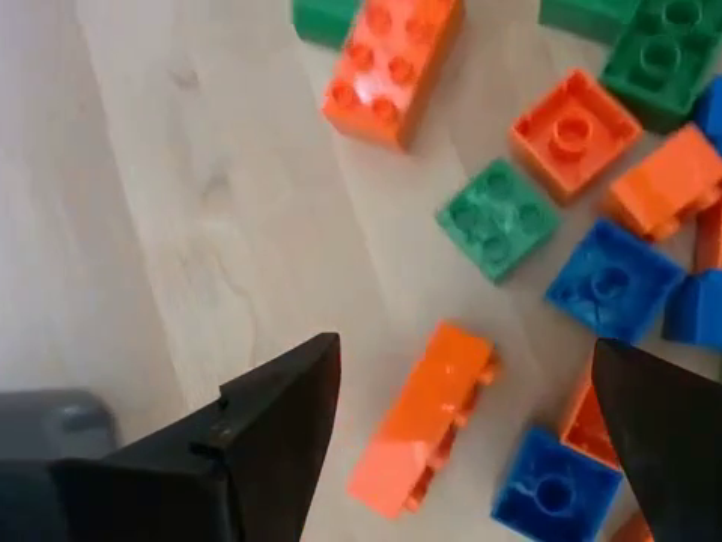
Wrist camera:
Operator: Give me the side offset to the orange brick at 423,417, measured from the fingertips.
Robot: left 0.012 m
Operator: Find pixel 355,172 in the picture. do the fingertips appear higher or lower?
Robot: lower
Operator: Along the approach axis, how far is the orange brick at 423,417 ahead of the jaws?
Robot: 0.032 m
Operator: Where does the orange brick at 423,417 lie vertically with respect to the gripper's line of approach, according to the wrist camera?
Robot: down 0.039 m
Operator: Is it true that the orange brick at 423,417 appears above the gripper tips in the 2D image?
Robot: no
